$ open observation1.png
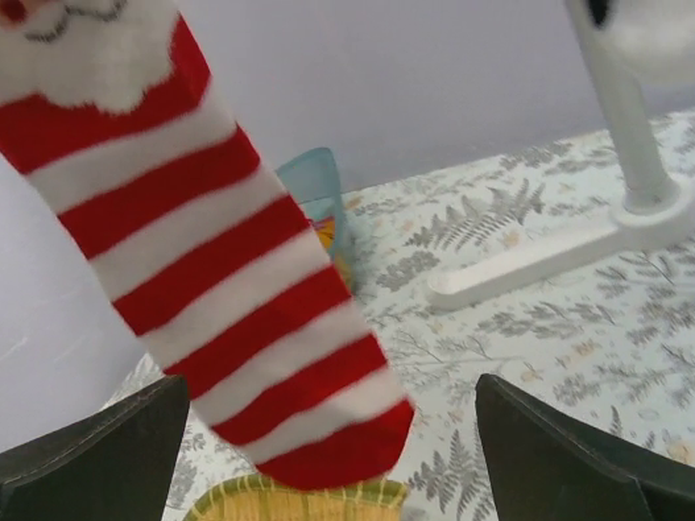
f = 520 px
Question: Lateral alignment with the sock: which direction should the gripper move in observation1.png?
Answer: Left.

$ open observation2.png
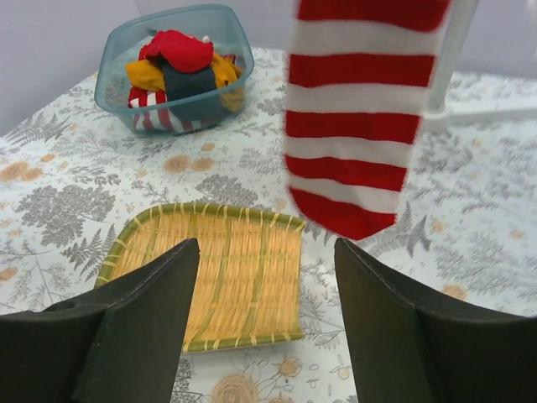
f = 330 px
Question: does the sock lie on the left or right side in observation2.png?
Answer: Right.

